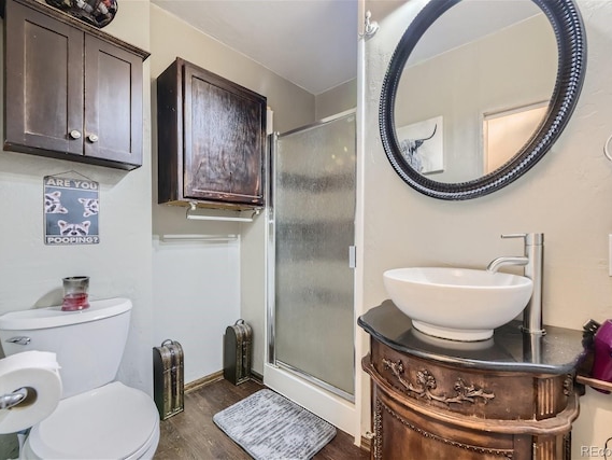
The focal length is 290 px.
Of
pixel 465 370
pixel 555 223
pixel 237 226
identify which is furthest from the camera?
pixel 237 226

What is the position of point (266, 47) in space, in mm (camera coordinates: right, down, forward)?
(-306, -1396, 2214)

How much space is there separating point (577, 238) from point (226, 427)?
1891 millimetres

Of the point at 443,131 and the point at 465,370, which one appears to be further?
the point at 443,131

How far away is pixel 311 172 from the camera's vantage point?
1.96 meters

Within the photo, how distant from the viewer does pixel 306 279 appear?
79.0 inches

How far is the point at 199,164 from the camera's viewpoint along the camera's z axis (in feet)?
5.75

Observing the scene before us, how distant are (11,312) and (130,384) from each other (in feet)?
2.28

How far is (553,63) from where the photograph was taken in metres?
0.98

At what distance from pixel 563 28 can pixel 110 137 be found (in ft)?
6.25

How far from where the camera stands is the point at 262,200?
213 centimetres

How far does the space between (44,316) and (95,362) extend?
30cm

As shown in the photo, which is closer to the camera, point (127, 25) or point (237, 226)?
point (127, 25)

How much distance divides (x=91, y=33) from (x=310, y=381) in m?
2.30

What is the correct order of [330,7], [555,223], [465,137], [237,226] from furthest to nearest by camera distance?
[237,226], [330,7], [465,137], [555,223]

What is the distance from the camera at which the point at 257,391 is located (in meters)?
2.07

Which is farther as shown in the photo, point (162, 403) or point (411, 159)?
point (162, 403)

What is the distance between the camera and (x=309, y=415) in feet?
5.94

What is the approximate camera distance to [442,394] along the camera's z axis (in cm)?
77

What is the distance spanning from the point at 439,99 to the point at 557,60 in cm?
40

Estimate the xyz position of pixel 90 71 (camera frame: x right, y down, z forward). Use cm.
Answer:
(-104, -76, 139)

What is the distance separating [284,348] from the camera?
2129 mm

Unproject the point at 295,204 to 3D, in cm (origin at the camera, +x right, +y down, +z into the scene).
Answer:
(-8, -18, 206)
